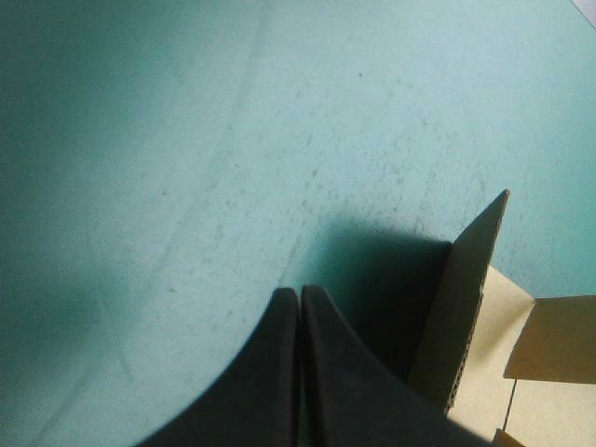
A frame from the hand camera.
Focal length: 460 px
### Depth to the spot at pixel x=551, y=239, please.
41.9 centimeters, roughly.

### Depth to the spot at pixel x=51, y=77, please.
22.4 centimeters, roughly.

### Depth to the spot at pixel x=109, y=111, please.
23.6 centimeters, roughly.

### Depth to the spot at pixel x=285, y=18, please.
30.0 centimeters, roughly.

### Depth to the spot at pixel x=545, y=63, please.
45.2 centimeters, roughly.

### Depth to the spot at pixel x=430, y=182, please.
35.0 centimeters, roughly.

